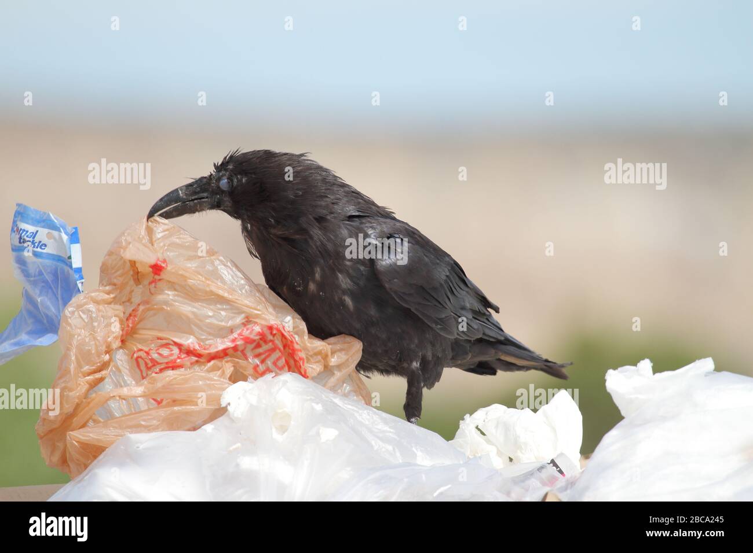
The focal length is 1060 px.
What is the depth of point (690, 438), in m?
0.899
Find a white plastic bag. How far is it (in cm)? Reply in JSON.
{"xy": [300, 456], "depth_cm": 91.3}
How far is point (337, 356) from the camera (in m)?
1.125
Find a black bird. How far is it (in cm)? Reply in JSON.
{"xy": [356, 273], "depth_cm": 116.1}
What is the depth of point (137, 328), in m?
1.046
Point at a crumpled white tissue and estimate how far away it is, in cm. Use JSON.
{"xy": [523, 433], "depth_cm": 107.6}
